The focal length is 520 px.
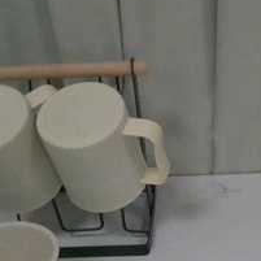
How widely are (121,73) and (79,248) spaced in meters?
0.180

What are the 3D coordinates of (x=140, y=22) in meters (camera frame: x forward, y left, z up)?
(0.530, -0.012, 0.107)

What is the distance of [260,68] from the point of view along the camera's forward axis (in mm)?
543

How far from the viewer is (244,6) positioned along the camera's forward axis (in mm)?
508

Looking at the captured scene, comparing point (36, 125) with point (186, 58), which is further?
point (186, 58)

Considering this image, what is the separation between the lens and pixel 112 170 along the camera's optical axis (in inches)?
17.81

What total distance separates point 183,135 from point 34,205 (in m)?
0.196

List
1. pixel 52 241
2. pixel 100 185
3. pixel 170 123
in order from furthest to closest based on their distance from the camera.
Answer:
pixel 170 123, pixel 100 185, pixel 52 241

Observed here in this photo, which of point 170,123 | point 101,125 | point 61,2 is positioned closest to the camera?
point 101,125

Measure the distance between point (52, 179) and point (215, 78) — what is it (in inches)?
8.11

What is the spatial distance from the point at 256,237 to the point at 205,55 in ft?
0.649

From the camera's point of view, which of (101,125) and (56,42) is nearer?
(101,125)

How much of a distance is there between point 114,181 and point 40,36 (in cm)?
18.7

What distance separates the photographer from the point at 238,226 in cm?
53.7

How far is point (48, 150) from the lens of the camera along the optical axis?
1.459 feet

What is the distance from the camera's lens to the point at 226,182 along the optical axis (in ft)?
2.030

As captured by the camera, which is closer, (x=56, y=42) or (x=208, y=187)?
(x=56, y=42)

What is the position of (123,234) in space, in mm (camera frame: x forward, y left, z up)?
(540, 6, -108)

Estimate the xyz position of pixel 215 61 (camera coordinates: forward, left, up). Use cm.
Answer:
(55.1, -9.0, 7.3)

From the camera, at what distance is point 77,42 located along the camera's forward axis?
21.46 inches

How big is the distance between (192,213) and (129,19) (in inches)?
8.56

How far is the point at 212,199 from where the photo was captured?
0.590 m

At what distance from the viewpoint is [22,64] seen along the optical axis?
572mm
